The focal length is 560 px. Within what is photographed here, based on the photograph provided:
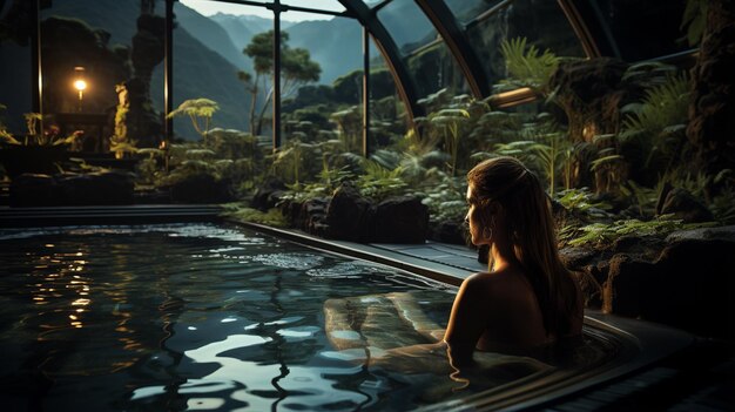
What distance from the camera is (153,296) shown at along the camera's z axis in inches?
189

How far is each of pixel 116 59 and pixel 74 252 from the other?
92.6 ft

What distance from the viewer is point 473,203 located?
2.44 meters

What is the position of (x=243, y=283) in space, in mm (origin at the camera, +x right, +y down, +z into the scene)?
(-1200, 751, 5434)

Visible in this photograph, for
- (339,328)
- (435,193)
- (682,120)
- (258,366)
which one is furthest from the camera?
(435,193)

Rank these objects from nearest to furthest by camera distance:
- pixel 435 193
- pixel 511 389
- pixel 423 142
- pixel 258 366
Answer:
pixel 511 389, pixel 258 366, pixel 435 193, pixel 423 142

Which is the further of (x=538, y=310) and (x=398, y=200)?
(x=398, y=200)

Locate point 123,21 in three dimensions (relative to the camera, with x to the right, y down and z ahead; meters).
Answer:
(-34.12, -25.81, 78.56)

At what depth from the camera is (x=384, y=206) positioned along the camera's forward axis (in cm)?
849

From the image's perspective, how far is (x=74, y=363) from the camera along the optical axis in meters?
2.99

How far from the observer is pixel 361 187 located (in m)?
9.64

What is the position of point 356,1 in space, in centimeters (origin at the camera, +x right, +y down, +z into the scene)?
(-33, -611, 1677)

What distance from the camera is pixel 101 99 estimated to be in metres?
31.9

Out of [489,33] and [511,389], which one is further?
[489,33]

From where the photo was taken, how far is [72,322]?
3889mm

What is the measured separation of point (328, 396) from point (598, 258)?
279 cm

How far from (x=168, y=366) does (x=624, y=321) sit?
286 cm

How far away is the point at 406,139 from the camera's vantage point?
15828 mm

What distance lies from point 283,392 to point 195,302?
2.28m

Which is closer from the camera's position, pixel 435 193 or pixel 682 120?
pixel 682 120

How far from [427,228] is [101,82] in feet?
92.7

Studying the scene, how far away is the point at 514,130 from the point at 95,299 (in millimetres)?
9645

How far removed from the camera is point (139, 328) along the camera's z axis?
3773 millimetres
